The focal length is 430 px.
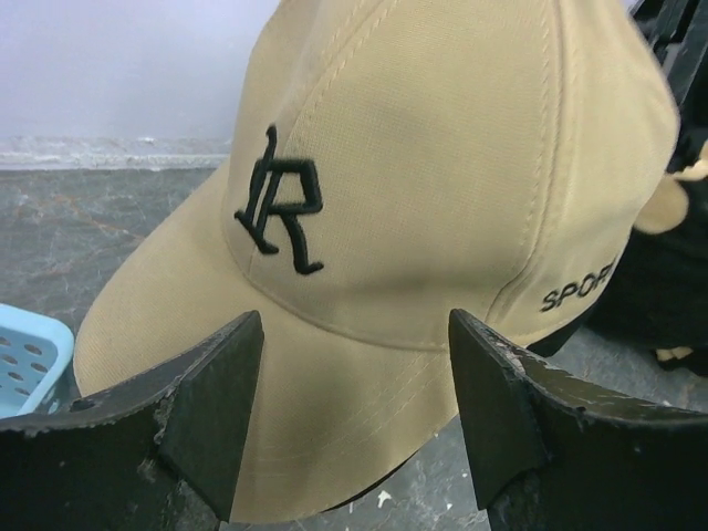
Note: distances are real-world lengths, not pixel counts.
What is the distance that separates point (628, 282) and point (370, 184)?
14.15 inches

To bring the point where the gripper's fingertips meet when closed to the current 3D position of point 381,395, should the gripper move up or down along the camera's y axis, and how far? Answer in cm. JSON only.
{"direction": "down", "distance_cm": 2.8}

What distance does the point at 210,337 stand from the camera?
115mm

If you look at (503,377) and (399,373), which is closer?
(503,377)

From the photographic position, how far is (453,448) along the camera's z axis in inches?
12.47

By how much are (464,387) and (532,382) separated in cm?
4.4

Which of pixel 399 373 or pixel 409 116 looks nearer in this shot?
pixel 409 116

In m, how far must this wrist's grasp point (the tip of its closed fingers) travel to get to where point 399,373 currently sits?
0.027

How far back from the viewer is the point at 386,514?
0.271 meters

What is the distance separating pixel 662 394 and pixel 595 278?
0.356 m

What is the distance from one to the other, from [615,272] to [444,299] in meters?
0.323

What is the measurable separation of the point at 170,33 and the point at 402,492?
0.390m

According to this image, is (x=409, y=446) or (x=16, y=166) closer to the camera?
(x=409, y=446)

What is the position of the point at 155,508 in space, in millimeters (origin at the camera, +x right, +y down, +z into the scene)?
(-34, 41, 72)

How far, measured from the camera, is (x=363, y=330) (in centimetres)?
15.1

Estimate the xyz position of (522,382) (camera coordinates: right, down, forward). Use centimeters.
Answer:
(3.2, 2.3, 8.4)

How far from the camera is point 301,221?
0.134 meters

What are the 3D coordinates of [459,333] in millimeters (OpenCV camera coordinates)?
(30, 21, 130)

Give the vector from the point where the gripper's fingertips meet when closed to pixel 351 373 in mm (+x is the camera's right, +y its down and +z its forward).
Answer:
(-1, 20, 5)

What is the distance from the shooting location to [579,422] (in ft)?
0.199

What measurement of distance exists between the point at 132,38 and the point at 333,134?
31.1 cm

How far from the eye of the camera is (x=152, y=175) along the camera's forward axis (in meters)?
0.416

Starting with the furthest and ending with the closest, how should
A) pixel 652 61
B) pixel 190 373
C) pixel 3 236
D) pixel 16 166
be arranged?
pixel 16 166 > pixel 3 236 > pixel 652 61 > pixel 190 373

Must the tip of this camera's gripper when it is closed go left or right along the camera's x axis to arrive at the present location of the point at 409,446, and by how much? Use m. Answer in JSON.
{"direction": "right", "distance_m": 0.020}

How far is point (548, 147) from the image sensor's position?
0.119m

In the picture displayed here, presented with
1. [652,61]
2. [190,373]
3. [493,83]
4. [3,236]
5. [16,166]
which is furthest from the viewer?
[16,166]

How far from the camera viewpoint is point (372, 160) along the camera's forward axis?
124mm
